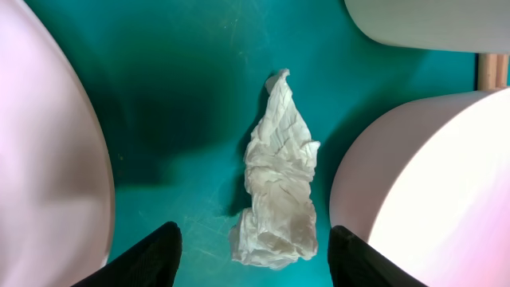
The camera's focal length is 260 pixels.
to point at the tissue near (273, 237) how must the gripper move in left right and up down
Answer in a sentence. It needs 0.8 centimeters to the right and 1.1 centimeters down.
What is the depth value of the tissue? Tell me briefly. About 10.8 centimeters from the camera.
